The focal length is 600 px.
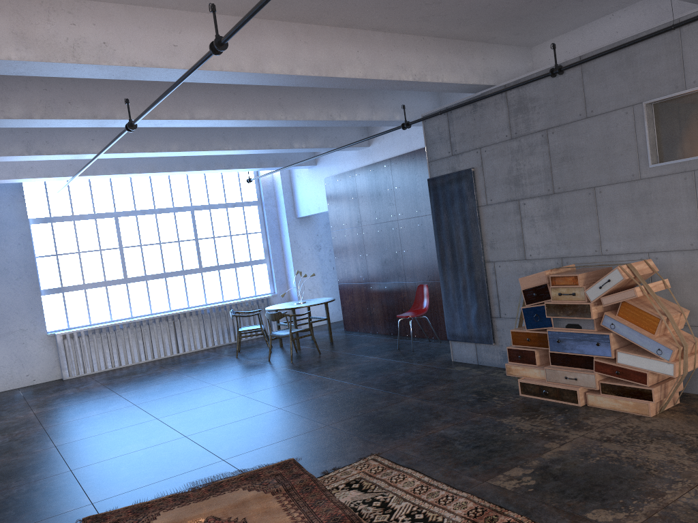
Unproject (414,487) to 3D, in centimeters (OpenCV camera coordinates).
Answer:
(28, 151, 427)

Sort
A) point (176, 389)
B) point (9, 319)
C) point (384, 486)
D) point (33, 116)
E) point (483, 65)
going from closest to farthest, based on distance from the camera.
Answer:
point (384, 486), point (33, 116), point (483, 65), point (176, 389), point (9, 319)

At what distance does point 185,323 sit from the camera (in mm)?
12296

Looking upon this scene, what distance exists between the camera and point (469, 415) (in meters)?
5.80

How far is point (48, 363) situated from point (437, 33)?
9063 mm

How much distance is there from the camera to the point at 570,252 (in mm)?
6449

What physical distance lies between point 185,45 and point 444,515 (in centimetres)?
429

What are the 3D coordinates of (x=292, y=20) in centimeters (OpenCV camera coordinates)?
(-78, -242, 576)

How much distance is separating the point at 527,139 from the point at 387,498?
4.28 metres

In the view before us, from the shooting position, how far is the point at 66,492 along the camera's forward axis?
16.9 feet

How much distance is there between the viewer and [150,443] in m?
6.28

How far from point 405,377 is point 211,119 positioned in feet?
13.0

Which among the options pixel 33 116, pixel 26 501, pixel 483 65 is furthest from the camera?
pixel 483 65

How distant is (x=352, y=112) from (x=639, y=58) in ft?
12.9

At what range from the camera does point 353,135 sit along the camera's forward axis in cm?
1073

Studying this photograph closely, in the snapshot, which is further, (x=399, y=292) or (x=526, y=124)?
(x=399, y=292)

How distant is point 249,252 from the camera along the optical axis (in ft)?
44.1

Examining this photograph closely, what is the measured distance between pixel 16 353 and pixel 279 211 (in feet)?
19.2

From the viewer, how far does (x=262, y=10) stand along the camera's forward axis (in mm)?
5422

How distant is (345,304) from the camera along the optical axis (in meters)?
12.3

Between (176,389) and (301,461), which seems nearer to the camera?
(301,461)

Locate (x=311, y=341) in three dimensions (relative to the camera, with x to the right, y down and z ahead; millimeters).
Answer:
(-1225, 1291, 11646)

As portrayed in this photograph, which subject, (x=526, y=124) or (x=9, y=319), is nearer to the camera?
(x=526, y=124)
